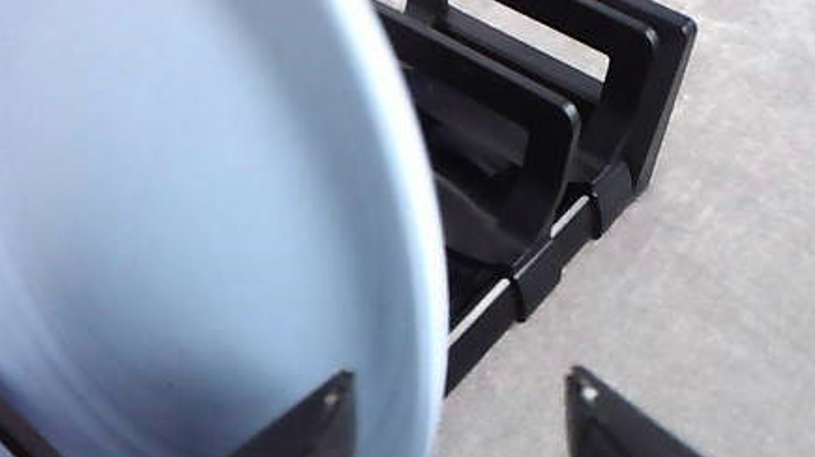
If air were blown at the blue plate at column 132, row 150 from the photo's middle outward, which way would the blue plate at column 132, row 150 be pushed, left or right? Left
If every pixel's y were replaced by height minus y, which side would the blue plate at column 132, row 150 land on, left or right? Left
